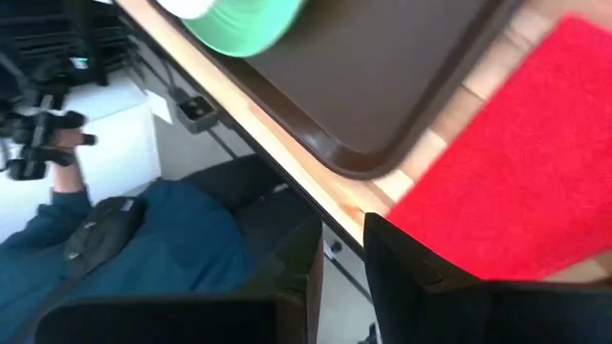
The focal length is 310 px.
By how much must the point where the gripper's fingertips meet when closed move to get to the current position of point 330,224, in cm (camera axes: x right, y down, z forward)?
(1.4, 4.9, 29.7)

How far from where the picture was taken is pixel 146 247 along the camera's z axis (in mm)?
556

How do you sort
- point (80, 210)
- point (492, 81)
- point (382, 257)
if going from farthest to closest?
point (80, 210) > point (492, 81) > point (382, 257)

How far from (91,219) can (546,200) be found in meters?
0.70

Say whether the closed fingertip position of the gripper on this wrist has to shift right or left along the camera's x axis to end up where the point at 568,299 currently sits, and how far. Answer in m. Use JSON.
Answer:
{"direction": "right", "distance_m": 0.018}

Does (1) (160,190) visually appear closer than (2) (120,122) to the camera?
Yes

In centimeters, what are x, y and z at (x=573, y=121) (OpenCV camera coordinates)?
(15.0, -2.9, 17.7)

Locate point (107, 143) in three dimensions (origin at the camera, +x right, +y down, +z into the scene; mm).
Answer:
(-1986, -278, 2995)

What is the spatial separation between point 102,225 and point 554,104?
0.68 m

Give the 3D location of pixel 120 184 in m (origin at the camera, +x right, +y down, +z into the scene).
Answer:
(-2.126, 0.139, 3.417)

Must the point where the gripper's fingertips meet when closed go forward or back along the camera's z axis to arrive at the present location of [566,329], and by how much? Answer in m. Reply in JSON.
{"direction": "back", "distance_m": 0.073}

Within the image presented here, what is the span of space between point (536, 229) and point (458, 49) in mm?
138

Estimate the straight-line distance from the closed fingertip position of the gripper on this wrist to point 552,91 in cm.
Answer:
16.1

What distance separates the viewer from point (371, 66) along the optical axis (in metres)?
0.26

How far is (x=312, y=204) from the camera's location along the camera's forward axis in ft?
1.36

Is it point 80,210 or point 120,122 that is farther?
point 120,122

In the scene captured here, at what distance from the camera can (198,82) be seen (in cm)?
46.9

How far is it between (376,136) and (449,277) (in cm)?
23.2

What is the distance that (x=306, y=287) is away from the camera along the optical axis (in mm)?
60

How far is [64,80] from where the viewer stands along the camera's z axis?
70.5 centimetres

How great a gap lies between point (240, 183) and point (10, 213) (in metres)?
3.12

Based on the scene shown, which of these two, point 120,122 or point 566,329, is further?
point 120,122

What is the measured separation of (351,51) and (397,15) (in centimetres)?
5.0

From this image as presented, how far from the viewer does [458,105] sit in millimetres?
225

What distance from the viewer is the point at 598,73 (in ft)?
0.53

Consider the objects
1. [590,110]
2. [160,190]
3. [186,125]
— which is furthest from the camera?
[160,190]

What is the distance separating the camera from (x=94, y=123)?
109.85 inches
